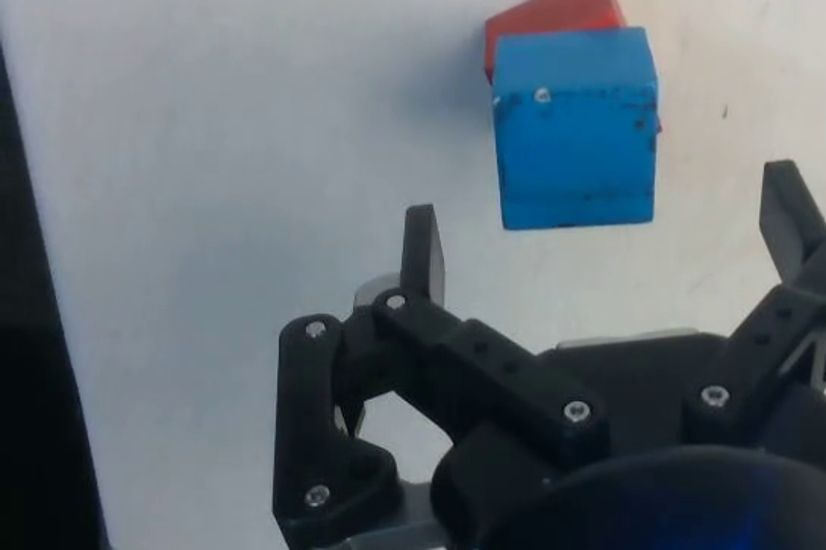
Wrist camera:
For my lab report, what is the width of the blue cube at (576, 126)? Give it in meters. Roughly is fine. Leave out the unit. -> 0.05
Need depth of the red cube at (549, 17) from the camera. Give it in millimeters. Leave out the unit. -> 330
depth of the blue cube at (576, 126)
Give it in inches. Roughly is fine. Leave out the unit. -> 11
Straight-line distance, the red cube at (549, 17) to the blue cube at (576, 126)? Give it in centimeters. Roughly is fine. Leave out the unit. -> 7
